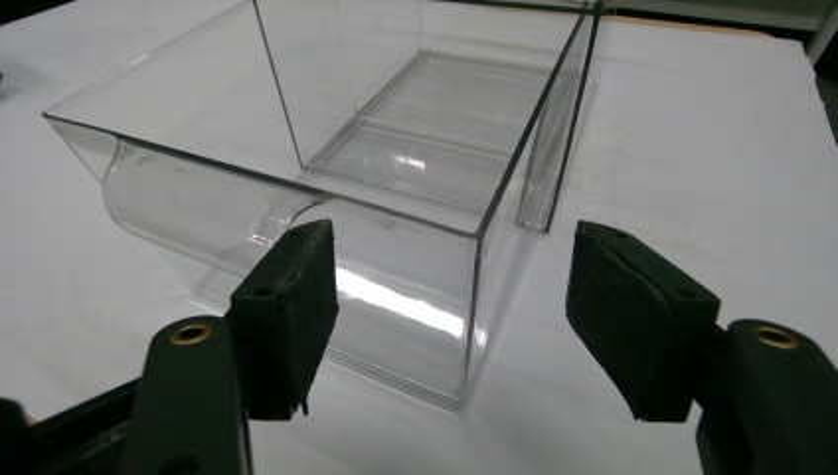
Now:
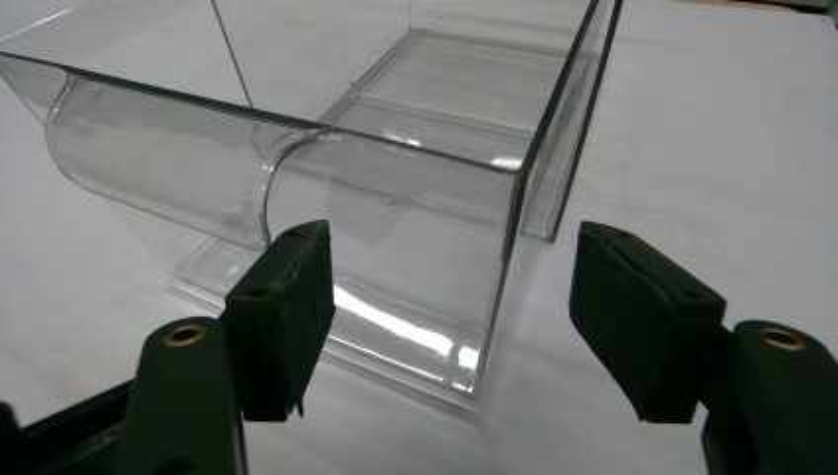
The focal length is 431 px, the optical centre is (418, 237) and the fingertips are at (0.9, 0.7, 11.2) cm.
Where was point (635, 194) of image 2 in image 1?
[620, 194]
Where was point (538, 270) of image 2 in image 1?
[534, 255]
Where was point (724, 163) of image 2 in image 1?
[699, 168]
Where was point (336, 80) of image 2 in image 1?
[342, 107]
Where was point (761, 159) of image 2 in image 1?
[732, 165]
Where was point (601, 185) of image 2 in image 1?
[590, 186]
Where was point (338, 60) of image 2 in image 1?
[345, 86]
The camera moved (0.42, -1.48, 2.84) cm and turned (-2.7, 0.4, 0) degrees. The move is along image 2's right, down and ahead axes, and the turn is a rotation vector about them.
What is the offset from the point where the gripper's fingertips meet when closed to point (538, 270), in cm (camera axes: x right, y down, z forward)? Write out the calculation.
Same point in image 1: (534, 255)
Lens distortion: small
With the camera's turn undone = (534, 255) rotated by (2.7, -0.4, 0) degrees = (531, 235)
Parallax in y = 235 - 270 = -35 px
Pixels from centre = 235 - 237 = -2 px
Depth = (focal length * move down - pixels from centre * move ahead) / parallax = (431 * (-1.48) - (-2) * 2.84) / (-35) = (-637.88 - (-5.68)) / (-35) = -632.2 / (-35) = 18.1 cm
Right of the camera = (x - centre x) * depth / focal length = (538 - 418) * 18.1 / 431 = 5.0 cm
Down from the camera = (y - centre y) * depth / focal length = (270 - 237) * 18.1 / 431 = 1.4 cm
Offset = (right, down, depth) - fingertips = (5.0, 1.4, 18.1) - (0.9, 0.7, 11.2) = (4.1, 0.7, 6.9) cm
Would closing now pinch that exact spot? no
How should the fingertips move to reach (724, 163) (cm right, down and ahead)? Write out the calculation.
Same point in image 1: (699, 168)
Lens distortion: small
With the camera's turn undone = (699, 168) rotated by (2.7, -0.4, 0) degrees = (697, 147)
Parallax in x = 697 - 724 = -27 px
Pixels from centre = 697 - 418 = 279 px
Depth = (focal length * move right - pixels from centre * move ahead) / parallax = (431 * 0.42 - 279 * 2.84) / (-27) = (181.02 - 792.36) / (-27) = -611.34 / (-27) = 22.6 cm
Right of the camera: about 16.2 cm
Down from the camera: about -3.9 cm
Offset = (right, down, depth) - fingertips = (16.2, -3.9, 22.6) - (0.9, 0.7, 11.2) = (15.3, -4.6, 11.4) cm
Would closing now pinch that exact spot? no
